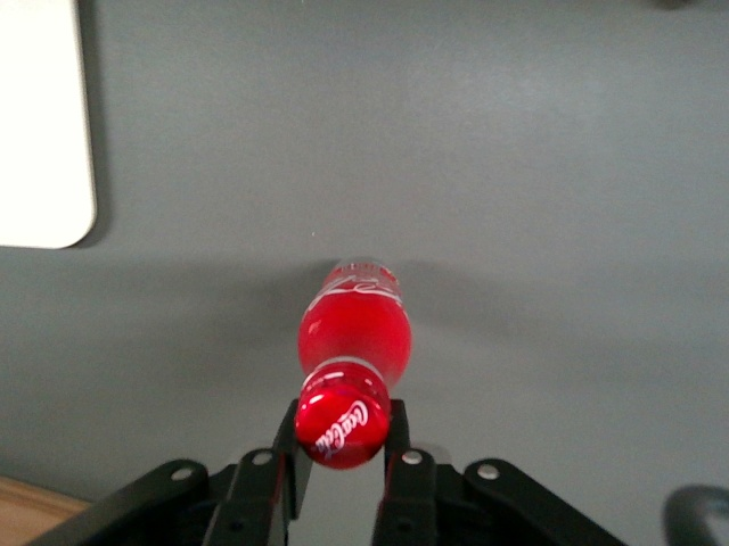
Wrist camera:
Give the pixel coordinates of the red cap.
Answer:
<341, 418>
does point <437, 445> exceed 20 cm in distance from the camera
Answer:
yep
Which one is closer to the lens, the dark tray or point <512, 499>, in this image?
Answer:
I can't answer that: there isn't a dark tray in the photo.
